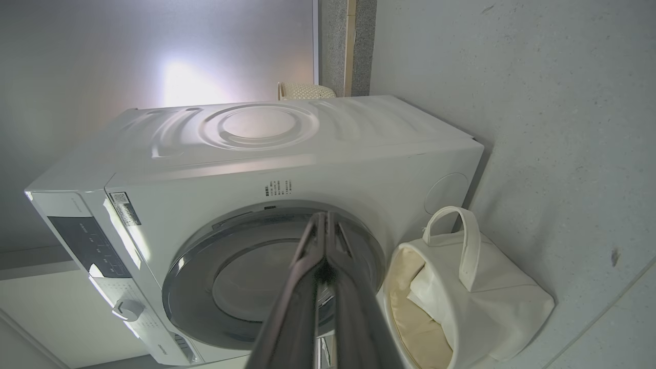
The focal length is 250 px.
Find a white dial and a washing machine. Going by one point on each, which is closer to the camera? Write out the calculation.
White dial: pixel (128, 309), depth ≈ 50.6 cm
Washing machine: pixel (176, 204), depth ≈ 37.9 cm
Depths: 37.9 < 50.6
Closer to the camera: washing machine
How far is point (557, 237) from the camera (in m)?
0.41
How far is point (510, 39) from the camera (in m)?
0.44
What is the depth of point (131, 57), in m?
0.95
